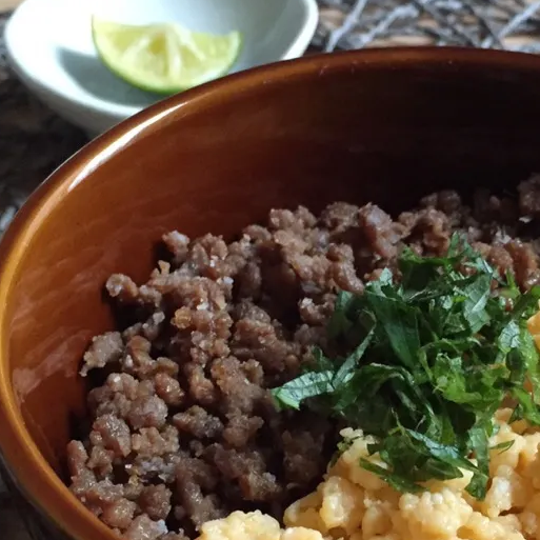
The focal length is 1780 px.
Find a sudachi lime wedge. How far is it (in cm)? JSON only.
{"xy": [163, 54], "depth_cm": 41.2}
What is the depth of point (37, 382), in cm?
31.2
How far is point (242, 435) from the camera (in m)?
0.315
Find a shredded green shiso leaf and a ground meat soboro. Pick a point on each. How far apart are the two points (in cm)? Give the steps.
Shredded green shiso leaf: pixel (430, 367), depth: about 31.2 cm
Ground meat soboro: pixel (257, 342), depth: about 32.9 cm
Offset in the image plane: about 3.2 cm
Depth offset = 32.9 - 31.2 = 1.7 cm
Straight-line distance = sqrt(offset in the image plane^2 + depth offset^2) = sqrt(3.2^2 + 1.7^2) = 3.6 cm
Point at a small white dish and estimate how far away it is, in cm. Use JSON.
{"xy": [175, 0], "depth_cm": 44.0}
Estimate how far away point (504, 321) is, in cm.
32.0
